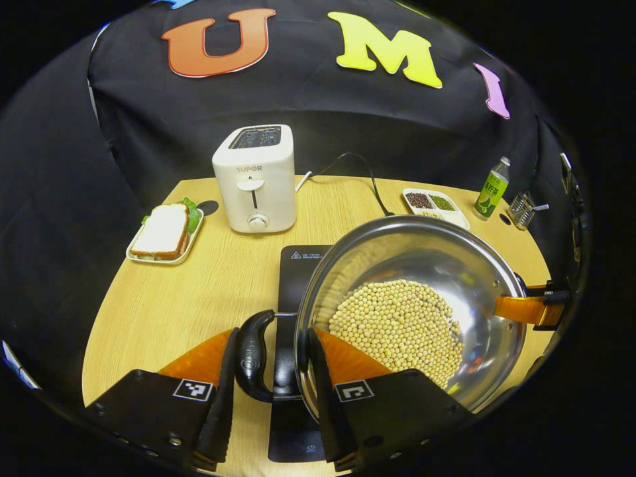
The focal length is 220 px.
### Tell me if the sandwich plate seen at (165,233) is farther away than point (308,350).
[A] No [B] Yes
[B]

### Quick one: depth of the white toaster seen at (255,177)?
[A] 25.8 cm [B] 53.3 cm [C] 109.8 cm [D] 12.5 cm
[A]

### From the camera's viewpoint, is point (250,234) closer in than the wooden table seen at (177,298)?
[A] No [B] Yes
[A]

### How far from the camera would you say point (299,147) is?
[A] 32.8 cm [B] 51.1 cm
[B]

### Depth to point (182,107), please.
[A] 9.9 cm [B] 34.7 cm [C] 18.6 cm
[B]

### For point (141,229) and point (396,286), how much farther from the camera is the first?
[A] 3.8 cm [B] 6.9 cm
[B]

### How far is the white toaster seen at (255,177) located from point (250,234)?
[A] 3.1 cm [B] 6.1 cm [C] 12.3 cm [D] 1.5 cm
[C]

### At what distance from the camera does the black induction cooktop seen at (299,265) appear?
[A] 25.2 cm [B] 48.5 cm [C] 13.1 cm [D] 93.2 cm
[A]

